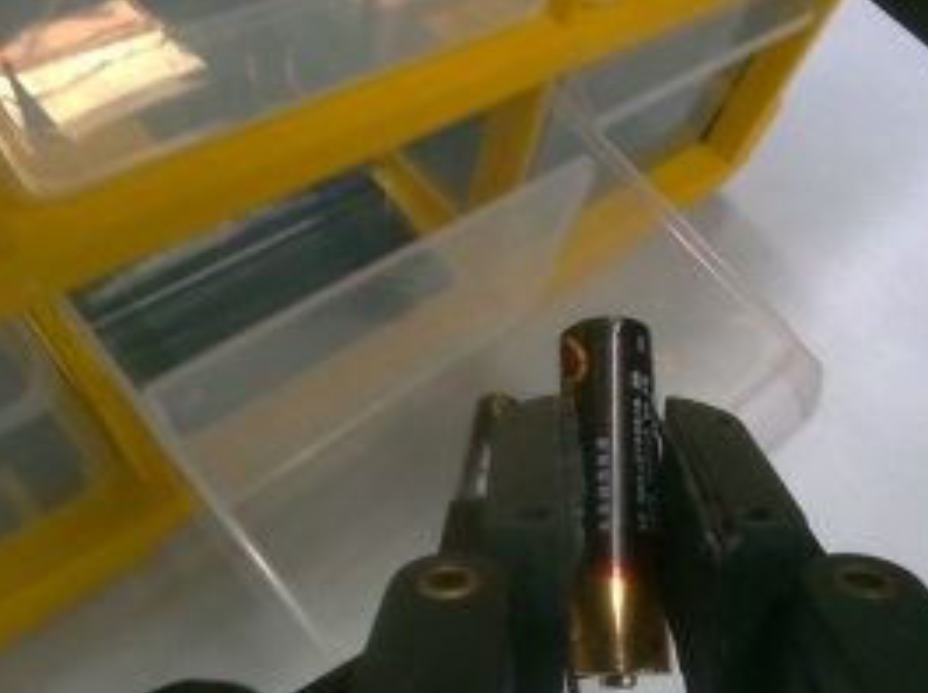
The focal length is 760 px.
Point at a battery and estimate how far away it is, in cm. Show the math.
Pixel: (604, 505)
Edges: (608, 316), (623, 683)
Size in pixels = sqrt((623 - 608)^2 + (683 - 316)^2) = 367 px
Real size: about 4.3 cm
Depth = focal length * real size / size in pixels = 760 * 4.3 / 367 = 8.9 cm
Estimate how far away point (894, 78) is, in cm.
40.6
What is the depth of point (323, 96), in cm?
14.3
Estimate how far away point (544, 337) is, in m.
0.276
